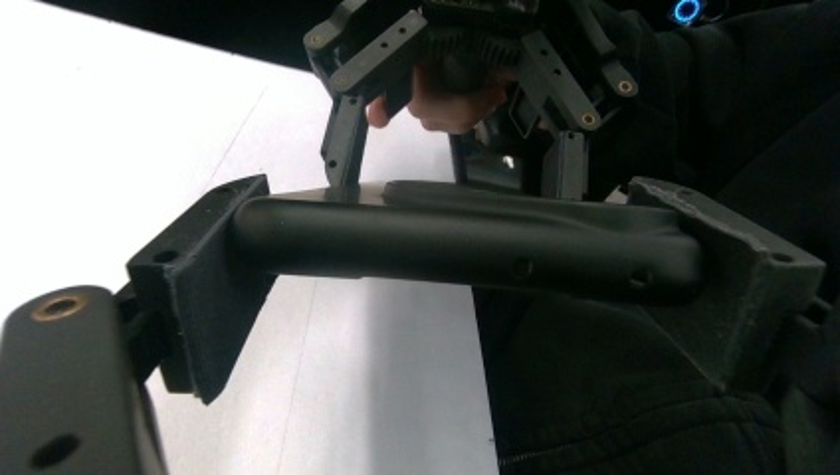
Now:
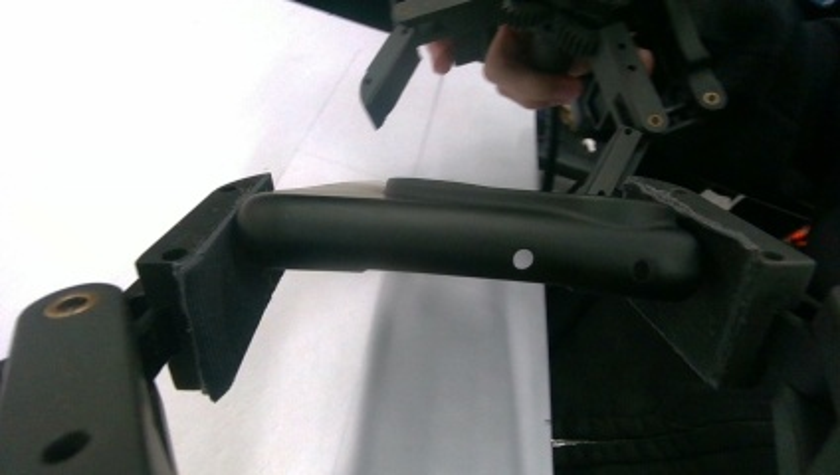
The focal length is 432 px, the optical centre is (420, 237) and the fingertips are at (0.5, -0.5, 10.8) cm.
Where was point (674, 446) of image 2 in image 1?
[614, 441]
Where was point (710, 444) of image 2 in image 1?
[645, 433]
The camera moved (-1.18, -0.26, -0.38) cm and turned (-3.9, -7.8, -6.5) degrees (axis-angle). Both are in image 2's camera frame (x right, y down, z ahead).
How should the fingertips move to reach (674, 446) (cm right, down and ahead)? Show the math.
Same point in image 1: (614, 441)
Lens distortion: small
With the camera's turn undone = (614, 441) rotated by (3.9, 7.8, 6.5) degrees = (657, 443)
Parallax in x = 657 − 674 = -17 px
Pixels from centre = 657 − 420 = 237 px
Depth = (focal length × move right − pixels from centre × move ahead) ÷ parallax = (432 × (-1.18) − 237 × (-0.38)) ÷ (-17) = (-509.76 − (-90.06)) ÷ (-17) = -419.7 ÷ (-17) = 24.7 cm
Right of the camera ≈ 14.7 cm
Down from the camera ≈ 12.1 cm
Offset = (right, down, depth) − fingertips = (14.7, 12.1, 24.7) − (0.5, -0.5, 10.8) = (14.2, 12.6, 13.9) cm
Between the fingers? no
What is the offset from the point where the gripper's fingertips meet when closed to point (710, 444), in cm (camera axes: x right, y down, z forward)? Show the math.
Same point in image 1: (645, 433)
Lens distortion: small
With the camera's turn undone = (645, 433) rotated by (3.9, 7.8, 6.5) degrees = (693, 441)
Parallax in x = 693 − 710 = -17 px
Pixels from centre = 693 − 420 = 273 px
Depth = (focal length × move right − pixels from centre × move ahead) ÷ parallax = (432 × (-1.18) − 273 × (-0.38)) ÷ (-17) = (-509.76 − (-103.74)) ÷ (-17) = -406.02 ÷ (-17) = 23.9 cm
Right of the camera ≈ 16.3 cm
Down from the camera ≈ 11.6 cm
Offset = (right, down, depth) − fingertips = (16.3, 11.6, 23.9) − (0.5, -0.5, 10.8) = (15.8, 12.1, 13.1) cm
Between the fingers? no
